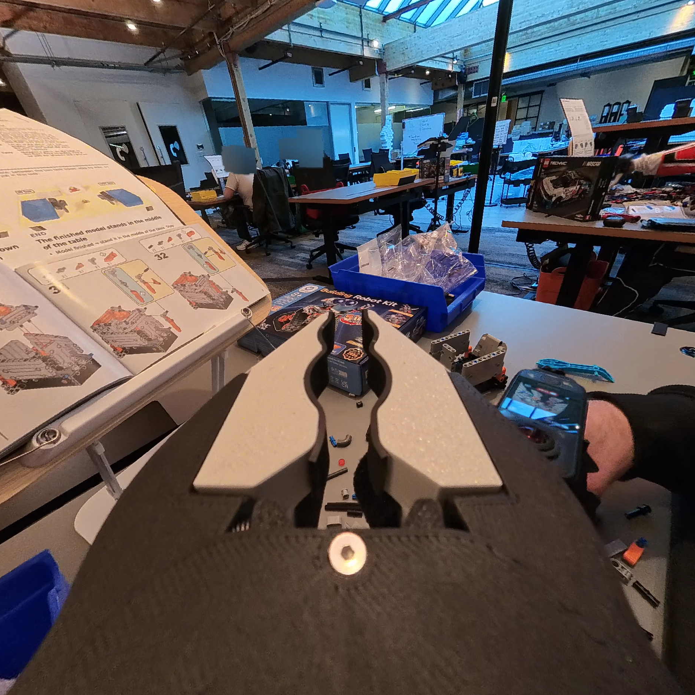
Along the camera's viewing axis, how much farther is the spot at (413, 237) than the manual located at (109, 282) in centimetres?
39.8 cm
Is the spot at (446, 254) less than 100 cm from the camera?
yep
How far off is the spot at (565, 653) from whoever took this picture in centimetres?
4.0 cm
camera distance: the spot at (610, 307) less than the spot at (659, 18)?
yep
what is distance of the spot at (604, 420) to the camera
(in centimetres)
24.1 cm
If you measured straight from the spot at (356, 237) to the spot at (604, 420) with a ruler, what would you get in centimetres?
433.7 cm
Tell me the distance between the camera and the spot at (356, 237). (in centimetres)
425.8 cm
